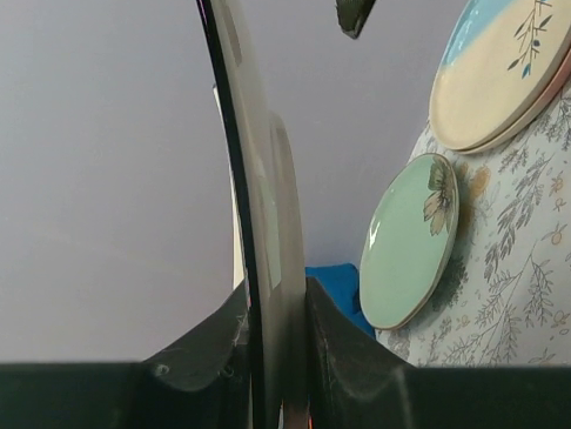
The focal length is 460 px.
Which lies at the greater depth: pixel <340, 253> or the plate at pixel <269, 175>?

pixel <340, 253>

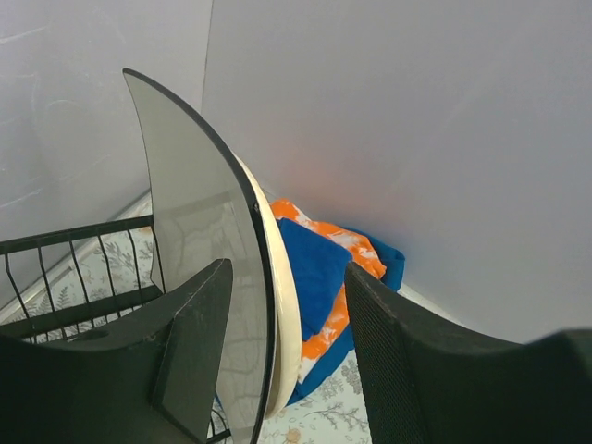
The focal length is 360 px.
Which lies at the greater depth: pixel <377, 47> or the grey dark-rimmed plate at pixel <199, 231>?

pixel <377, 47>

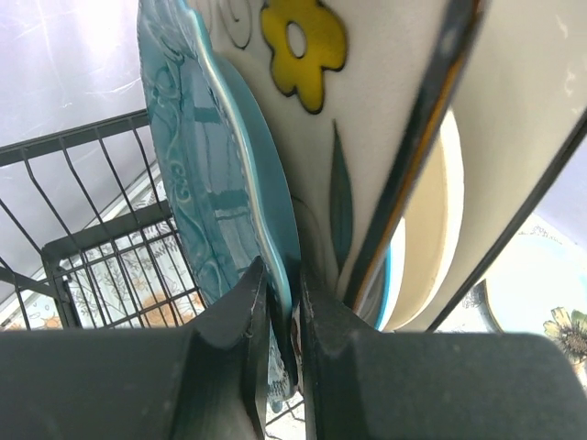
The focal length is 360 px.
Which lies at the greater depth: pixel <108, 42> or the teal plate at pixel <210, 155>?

pixel <108, 42>

